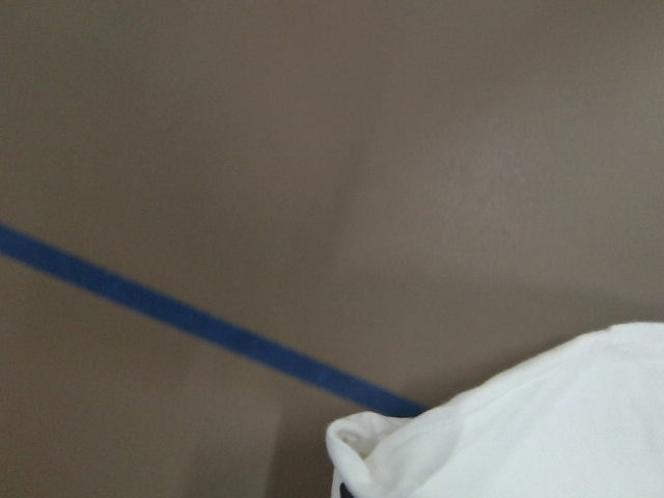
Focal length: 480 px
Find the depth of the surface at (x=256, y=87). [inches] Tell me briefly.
About 8.2in from the camera.
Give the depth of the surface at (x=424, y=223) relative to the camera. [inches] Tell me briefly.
Estimated at 8.7in.
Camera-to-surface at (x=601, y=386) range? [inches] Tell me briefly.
It's about 8.9in away.
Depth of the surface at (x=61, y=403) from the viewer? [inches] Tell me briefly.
I'd estimate 7.0in.
